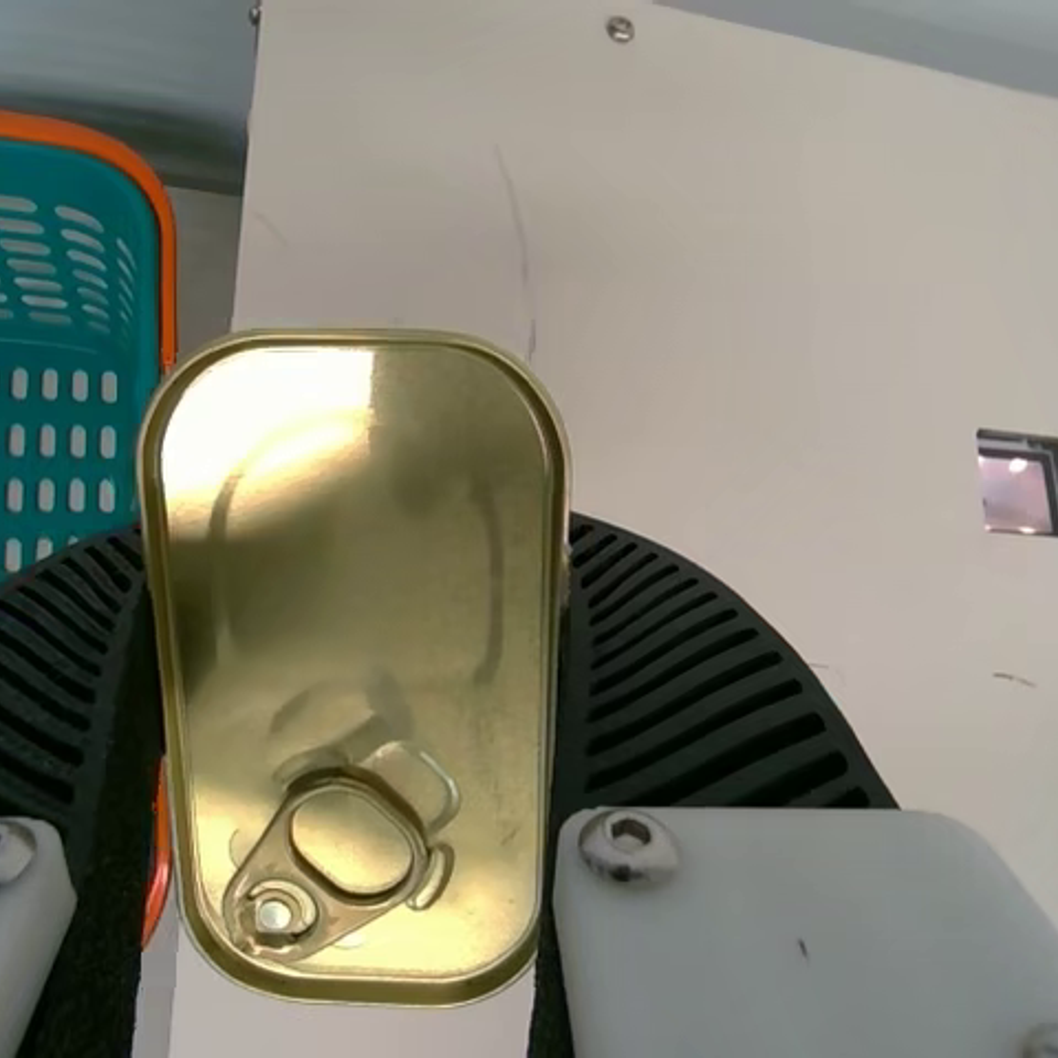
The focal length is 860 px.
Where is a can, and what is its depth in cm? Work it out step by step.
Position in the image: (351, 490)
Edge pixels: (353, 333), (353, 1001)
Apparent size = 1001 - 333 = 668 px
Real size: about 8.9 cm
Depth = focal length * real size / apparent size = 860 * 8.9 / 668 = 11.5 cm
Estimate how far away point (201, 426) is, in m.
0.104
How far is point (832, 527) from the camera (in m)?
0.393
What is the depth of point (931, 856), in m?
0.065
